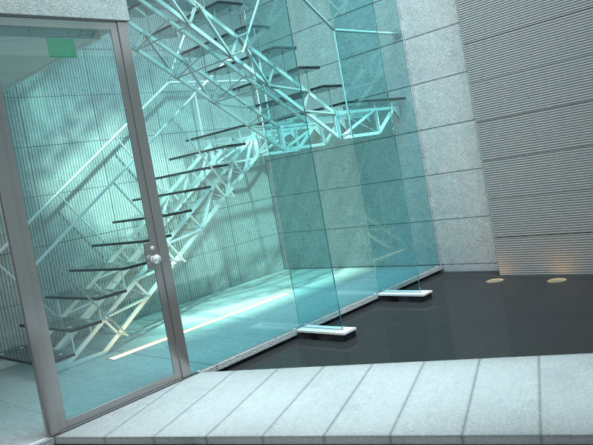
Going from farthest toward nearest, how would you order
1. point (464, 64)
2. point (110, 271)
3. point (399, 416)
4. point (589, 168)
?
1. point (464, 64)
2. point (589, 168)
3. point (110, 271)
4. point (399, 416)

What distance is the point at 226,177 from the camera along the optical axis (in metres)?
3.98

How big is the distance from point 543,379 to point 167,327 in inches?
77.7

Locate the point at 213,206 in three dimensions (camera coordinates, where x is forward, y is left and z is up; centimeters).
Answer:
(389, 51, 10)

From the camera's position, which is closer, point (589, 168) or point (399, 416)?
point (399, 416)

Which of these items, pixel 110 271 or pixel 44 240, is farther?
pixel 110 271

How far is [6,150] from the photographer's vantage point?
2995 millimetres

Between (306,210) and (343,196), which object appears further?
(343,196)

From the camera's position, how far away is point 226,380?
3465 mm

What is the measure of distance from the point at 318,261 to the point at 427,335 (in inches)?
32.1

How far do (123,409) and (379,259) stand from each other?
239 cm

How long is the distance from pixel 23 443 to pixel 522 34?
13.7 ft

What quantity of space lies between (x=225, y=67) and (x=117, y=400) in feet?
6.90

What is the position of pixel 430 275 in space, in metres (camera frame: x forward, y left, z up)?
(5.60, -1.17, -0.46)

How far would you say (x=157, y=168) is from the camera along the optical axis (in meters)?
3.61

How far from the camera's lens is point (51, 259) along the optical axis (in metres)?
3.13

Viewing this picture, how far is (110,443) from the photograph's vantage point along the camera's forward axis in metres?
2.94

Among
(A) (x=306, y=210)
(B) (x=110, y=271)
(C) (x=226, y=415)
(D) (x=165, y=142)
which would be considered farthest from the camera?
(A) (x=306, y=210)

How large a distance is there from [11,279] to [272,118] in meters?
2.46

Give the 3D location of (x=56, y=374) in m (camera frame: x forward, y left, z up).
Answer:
(3.11, 1.17, -0.74)

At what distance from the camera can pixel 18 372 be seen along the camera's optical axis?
447 centimetres

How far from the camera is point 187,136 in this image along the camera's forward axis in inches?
149

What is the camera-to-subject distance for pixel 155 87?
3.63m
